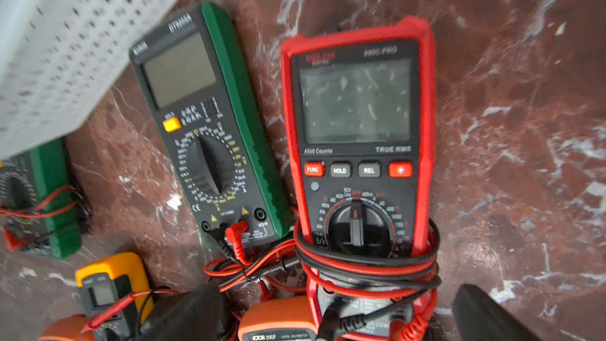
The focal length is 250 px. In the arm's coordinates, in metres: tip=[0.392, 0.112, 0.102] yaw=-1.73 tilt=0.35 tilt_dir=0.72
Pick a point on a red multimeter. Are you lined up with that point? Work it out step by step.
Red multimeter: pixel (357, 77)
Going straight down, the gripper lands at: (358, 233)
Offset right in the picture ≈ -0.005 m
Offset up in the picture ≈ 0.075 m
Picture right, in the arm's axes = (cos(yaw), sin(yaw)) = (cos(-1.73), sin(-1.73)) = (-0.159, -0.987)
Picture up, in the arm's axes = (-sin(yaw), cos(yaw)) = (0.987, -0.159)
Move = offset right · picture right + offset up · picture up = -0.005 · (-0.159, -0.987) + 0.075 · (0.987, -0.159) = (0.075, -0.007) m
New position = tip + move = (0.392, 0.112) + (0.075, -0.007) = (0.467, 0.105) m
Length of the move = √(0.075² + (-0.007)²) = 0.075 m
Lined up (within 0.02 m)? 0.075 ≥ 0.02, so no
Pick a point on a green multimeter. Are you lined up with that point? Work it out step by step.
Green multimeter: pixel (187, 60)
Going straight down, the gripper lands at: (358, 233)
Offset right in the picture ≈ -0.133 m
Offset up in the picture ≈ 0.087 m
Picture right, in the arm's axes = (cos(yaw), sin(yaw)) = (cos(-1.73), sin(-1.73)) = (-0.159, -0.987)
Picture up, in the arm's axes = (-sin(yaw), cos(yaw)) = (0.987, -0.159)
Move = offset right · picture right + offset up · picture up = -0.133 · (-0.159, -0.987) + 0.087 · (0.987, -0.159) = (0.107, 0.117) m
New position = tip + move = (0.392, 0.112) + (0.107, 0.117) = (0.499, 0.229) m
Length of the move = √(0.107² + 0.117²) = 0.159 m
Lined up (within 0.02 m)? 0.159 ≥ 0.02, so no
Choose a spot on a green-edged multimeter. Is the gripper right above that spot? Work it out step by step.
Green-edged multimeter: pixel (41, 231)
Going straight down, the gripper lands at: (358, 233)
Offset right in the picture ≈ -0.351 m
Offset up in the picture ≈ -0.074 m
Picture right, in the arm's axes = (cos(yaw), sin(yaw)) = (cos(-1.73), sin(-1.73)) = (-0.159, -0.987)
Picture up, in the arm's axes = (-sin(yaw), cos(yaw)) = (0.987, -0.159)
Move = offset right · picture right + offset up · picture up = -0.351 · (-0.159, -0.987) + (-0.074) · (0.987, -0.159) = (-0.017, 0.358) m
New position = tip + move = (0.392, 0.112) + (-0.017, 0.358) = (0.375, 0.470) m
Length of the move = √((-0.017)² + 0.358²) = 0.358 m
Lined up (within 0.02 m)? 0.358 ≥ 0.02, so no
